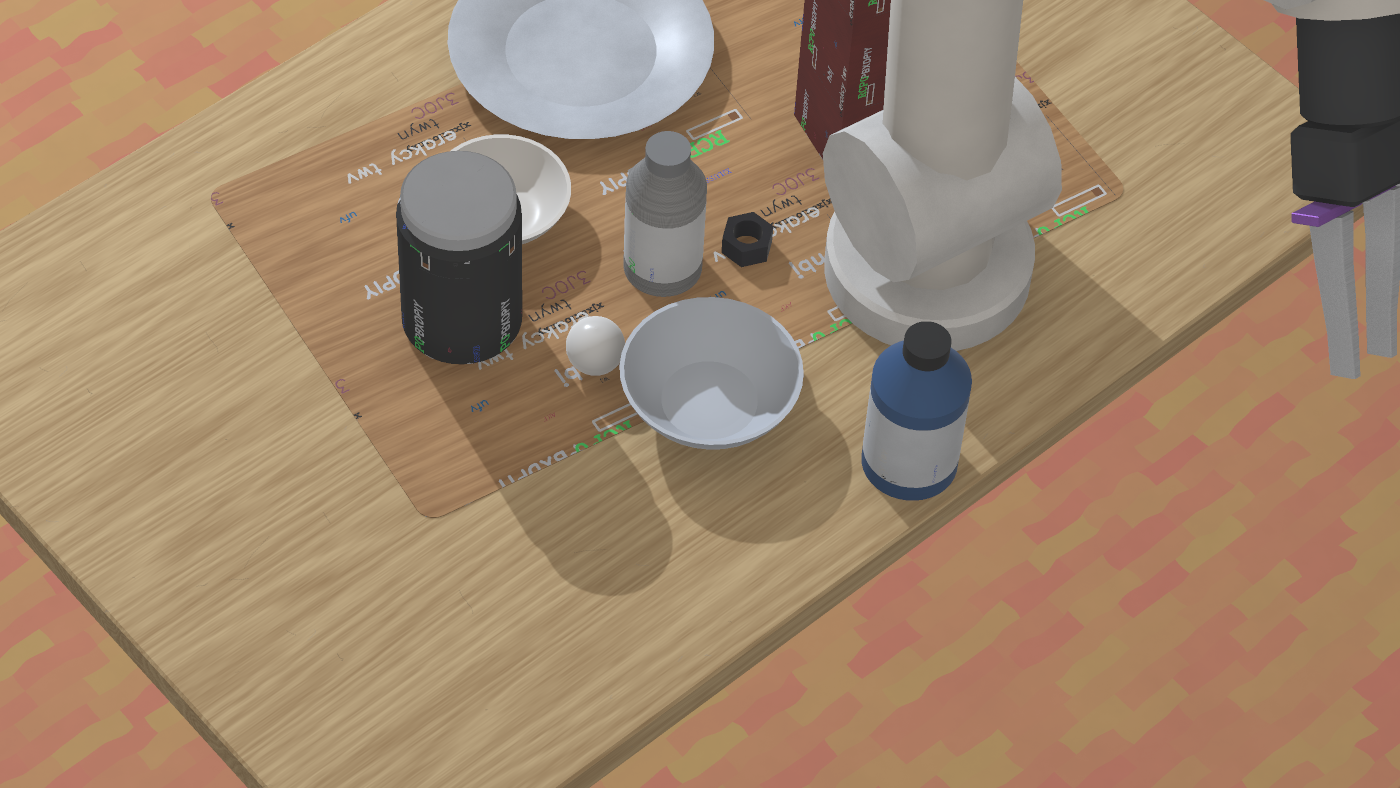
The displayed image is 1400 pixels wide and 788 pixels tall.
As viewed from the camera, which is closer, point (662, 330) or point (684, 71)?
point (662, 330)

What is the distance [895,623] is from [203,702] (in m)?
1.00

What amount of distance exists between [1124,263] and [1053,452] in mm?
766

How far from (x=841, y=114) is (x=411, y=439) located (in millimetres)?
375

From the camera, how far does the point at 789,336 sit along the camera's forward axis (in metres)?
2.27

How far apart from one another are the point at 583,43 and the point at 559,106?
64mm

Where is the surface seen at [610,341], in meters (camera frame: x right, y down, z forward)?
(-0.059, -0.035, 2.265)

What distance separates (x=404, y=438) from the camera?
225.6 centimetres

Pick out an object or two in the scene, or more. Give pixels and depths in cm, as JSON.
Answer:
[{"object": "plate", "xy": [581, 61], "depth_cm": 245.3}, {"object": "nut", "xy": [747, 250], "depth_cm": 233.9}]

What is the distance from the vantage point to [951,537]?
3.06 m

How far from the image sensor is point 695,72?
7.992 ft

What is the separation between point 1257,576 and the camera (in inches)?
119.97

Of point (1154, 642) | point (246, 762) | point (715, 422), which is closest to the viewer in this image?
point (246, 762)

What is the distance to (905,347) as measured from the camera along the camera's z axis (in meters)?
2.15

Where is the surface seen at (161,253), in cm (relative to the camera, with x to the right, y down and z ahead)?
(-36.9, -9.6, 234.1)

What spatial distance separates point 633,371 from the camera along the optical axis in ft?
7.43

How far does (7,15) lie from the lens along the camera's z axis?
3.39 m

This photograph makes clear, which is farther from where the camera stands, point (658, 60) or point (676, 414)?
point (658, 60)
